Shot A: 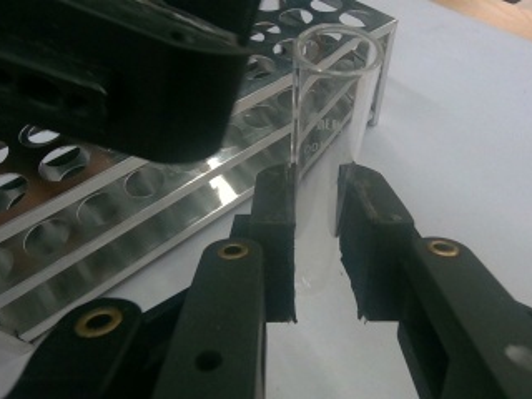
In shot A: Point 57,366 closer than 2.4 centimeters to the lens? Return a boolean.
False

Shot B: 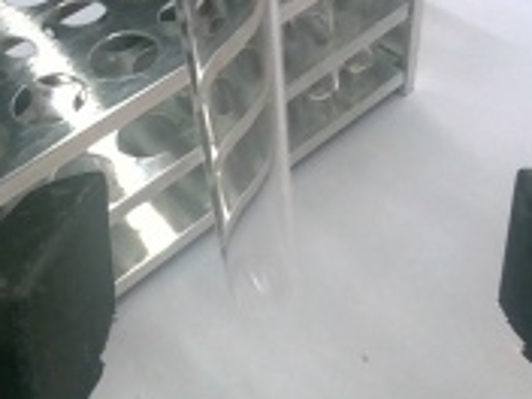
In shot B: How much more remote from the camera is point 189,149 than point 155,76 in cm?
About 2.6 centimeters.

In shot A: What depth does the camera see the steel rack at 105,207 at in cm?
About 17.0 centimeters.

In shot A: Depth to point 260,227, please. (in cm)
About 7.8 centimeters.

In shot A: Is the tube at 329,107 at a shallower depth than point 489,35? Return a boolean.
True

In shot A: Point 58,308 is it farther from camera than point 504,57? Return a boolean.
False

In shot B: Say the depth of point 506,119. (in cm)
About 25.1 centimeters.

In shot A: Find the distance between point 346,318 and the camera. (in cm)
About 17.1 centimeters.

